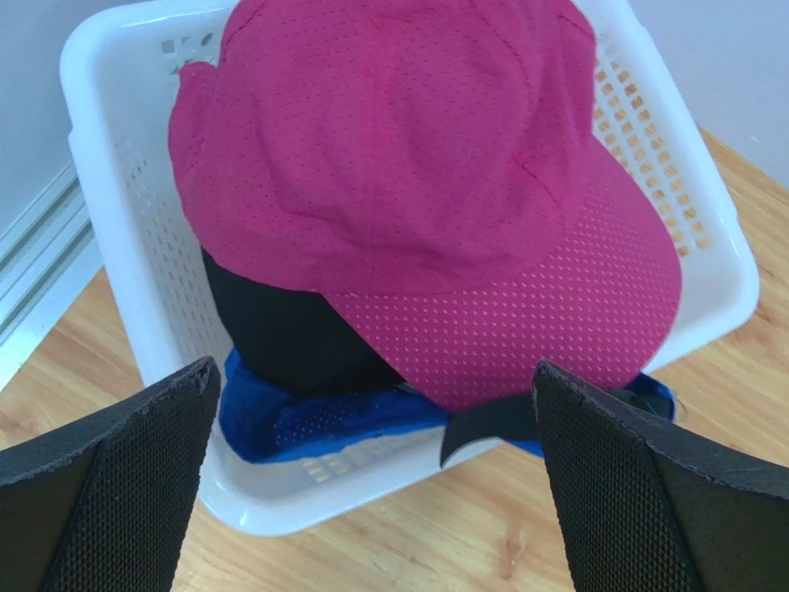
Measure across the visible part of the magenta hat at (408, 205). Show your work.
Physical size ~ 23.2 cm
Edges: (183, 205), (651, 205)
Size in pixels = 651 - 183 = 468 px
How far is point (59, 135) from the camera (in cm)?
35.2
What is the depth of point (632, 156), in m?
0.373
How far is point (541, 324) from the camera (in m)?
0.238
